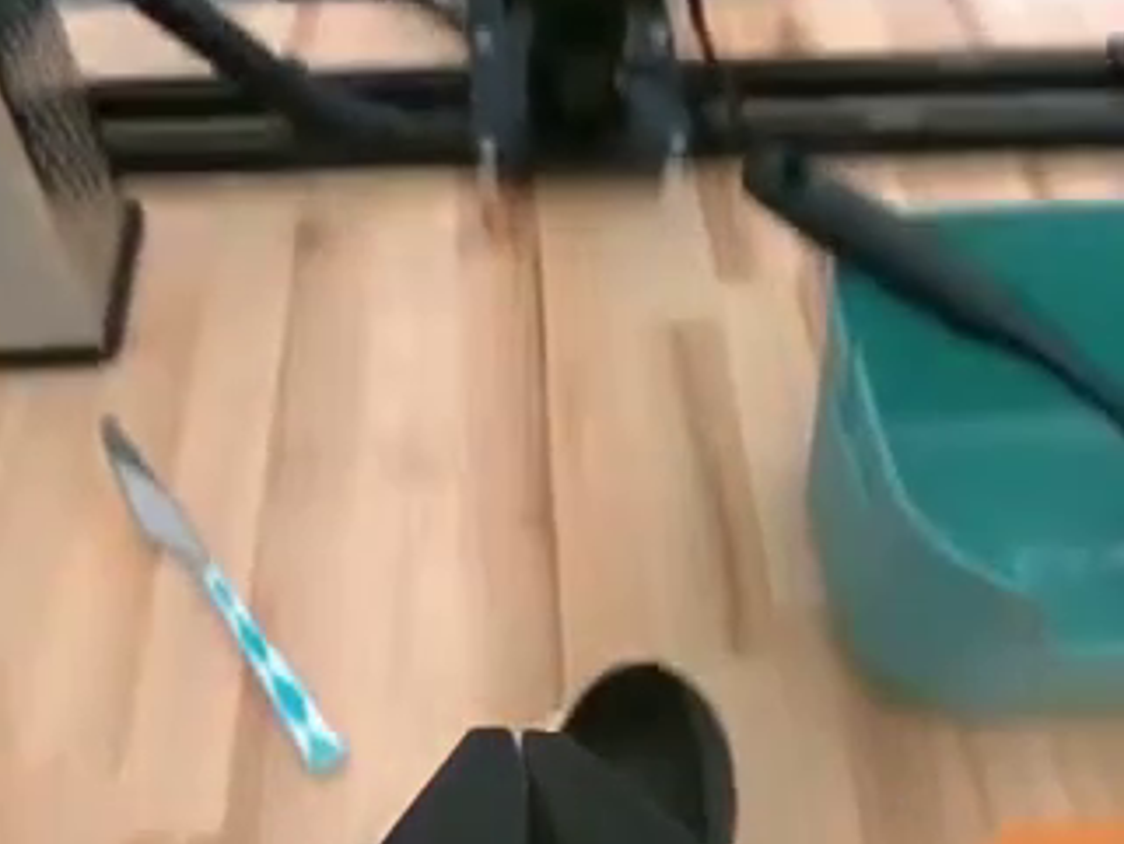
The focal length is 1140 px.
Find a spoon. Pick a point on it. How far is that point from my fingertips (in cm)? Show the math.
Where the fingertips would meet: at (533, 777), depth: about 10.9 cm
Spoon: at (663, 737), depth: about 40.0 cm
Forward = object depth - fingertip depth = 40.0 - 10.9 = 29.1 cm
Right of the fingertips: about 7.4 cm
Down from the fingertips: about 3.5 cm
Straight-line distance = sqrt(forward^2 + right^2 + down^2) = sqrt(29.1^2 + 7.4^2 + 3.5^2) = 30.2 cm
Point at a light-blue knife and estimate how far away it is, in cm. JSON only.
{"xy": [232, 604], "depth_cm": 50.4}
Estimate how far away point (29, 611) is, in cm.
51.5
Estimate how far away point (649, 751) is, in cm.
40.5
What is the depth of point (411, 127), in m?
0.66
